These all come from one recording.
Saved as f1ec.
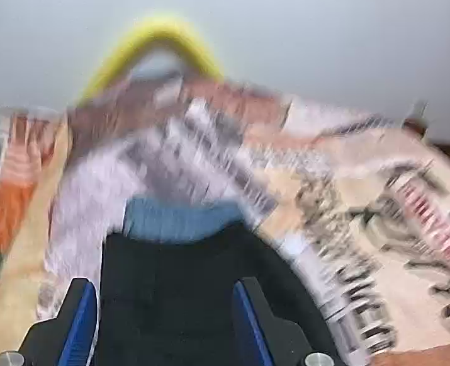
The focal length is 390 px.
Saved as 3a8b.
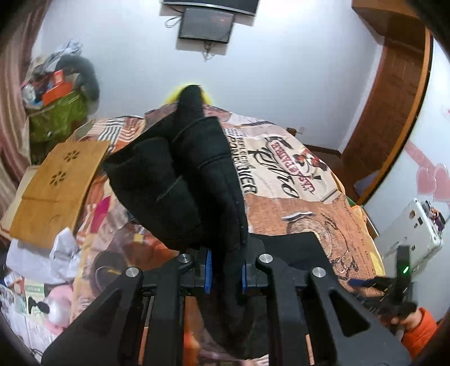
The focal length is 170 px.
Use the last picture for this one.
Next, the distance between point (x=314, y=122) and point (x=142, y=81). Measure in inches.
73.8
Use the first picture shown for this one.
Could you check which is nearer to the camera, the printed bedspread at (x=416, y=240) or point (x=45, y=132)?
printed bedspread at (x=416, y=240)
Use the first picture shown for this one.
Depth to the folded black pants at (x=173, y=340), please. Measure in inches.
12.6
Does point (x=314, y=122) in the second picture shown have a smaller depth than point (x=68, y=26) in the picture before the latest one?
no
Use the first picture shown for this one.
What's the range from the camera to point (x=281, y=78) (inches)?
60.1
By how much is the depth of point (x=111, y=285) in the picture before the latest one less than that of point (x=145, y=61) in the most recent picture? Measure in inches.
27.6
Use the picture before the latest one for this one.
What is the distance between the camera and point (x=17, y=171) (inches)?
27.6
